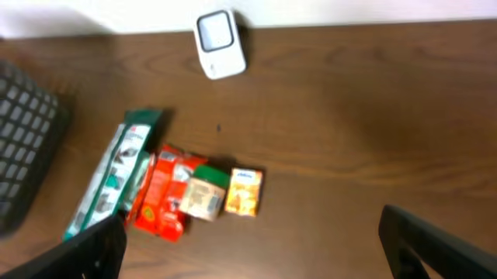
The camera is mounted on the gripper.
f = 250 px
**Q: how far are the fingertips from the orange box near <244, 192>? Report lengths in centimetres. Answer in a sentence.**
The orange box near <244, 192> sits 34.1 centimetres from the gripper's fingertips.

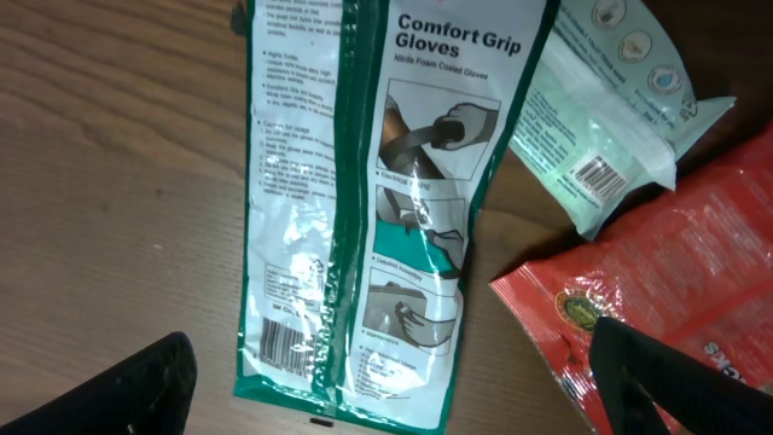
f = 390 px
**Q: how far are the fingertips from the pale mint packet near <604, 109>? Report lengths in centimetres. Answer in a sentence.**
The pale mint packet near <604, 109> sits 14.8 centimetres from the gripper's fingertips.

